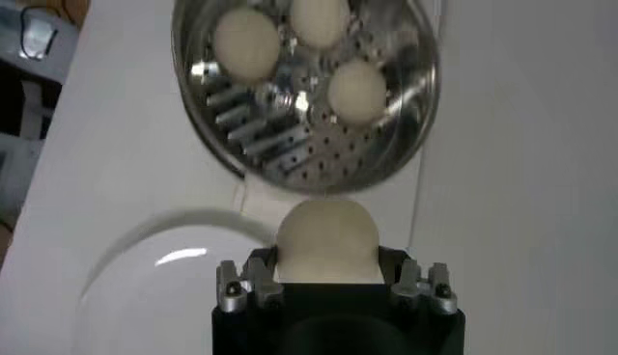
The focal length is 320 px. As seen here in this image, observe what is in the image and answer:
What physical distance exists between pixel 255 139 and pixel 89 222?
0.906 feet

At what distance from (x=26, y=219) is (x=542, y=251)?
91.2cm

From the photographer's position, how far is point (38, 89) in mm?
828

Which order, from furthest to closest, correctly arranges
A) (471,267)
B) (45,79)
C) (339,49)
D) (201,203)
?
(45,79) > (471,267) > (201,203) > (339,49)

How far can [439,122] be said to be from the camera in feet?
2.046

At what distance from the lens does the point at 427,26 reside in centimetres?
37.0

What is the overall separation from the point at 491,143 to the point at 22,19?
121.9cm

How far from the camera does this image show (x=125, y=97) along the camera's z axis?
0.464 metres

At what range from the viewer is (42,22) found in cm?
85.9

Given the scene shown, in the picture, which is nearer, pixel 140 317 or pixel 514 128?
pixel 140 317

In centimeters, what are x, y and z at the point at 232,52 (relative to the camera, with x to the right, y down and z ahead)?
(-8.6, -13.5, 33.5)

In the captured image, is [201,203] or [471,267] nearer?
[201,203]

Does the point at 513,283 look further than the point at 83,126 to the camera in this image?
Yes

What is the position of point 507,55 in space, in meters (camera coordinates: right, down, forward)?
(0.428, -0.271, 0.689)

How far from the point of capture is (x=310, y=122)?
0.388 metres

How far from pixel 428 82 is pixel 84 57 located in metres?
0.476

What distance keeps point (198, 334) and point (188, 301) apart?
0.051 metres

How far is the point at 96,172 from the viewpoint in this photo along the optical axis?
0.445 meters

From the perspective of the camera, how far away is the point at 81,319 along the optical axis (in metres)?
0.419

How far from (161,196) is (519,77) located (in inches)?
30.07

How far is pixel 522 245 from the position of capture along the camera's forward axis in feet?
2.151

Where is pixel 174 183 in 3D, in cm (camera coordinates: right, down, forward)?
(-20.8, 0.7, 47.4)

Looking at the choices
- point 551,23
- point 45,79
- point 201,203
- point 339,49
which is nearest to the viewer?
point 339,49
